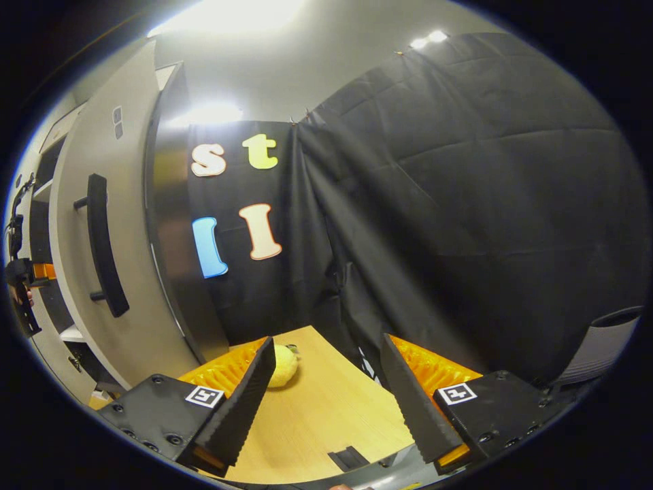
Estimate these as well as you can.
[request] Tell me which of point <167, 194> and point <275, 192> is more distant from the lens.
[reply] Point <275, 192> is the more distant one.
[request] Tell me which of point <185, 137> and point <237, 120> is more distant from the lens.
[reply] Point <237, 120> is the more distant one.
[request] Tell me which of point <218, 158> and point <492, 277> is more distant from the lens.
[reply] Point <218, 158> is the more distant one.
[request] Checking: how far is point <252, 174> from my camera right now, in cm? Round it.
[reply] It's 108 centimetres away.
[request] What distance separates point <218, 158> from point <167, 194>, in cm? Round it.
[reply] Straight line: 79 centimetres.
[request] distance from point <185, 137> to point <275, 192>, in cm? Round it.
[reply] I'd say 68 centimetres.
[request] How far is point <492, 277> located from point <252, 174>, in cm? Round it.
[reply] Close to 119 centimetres.
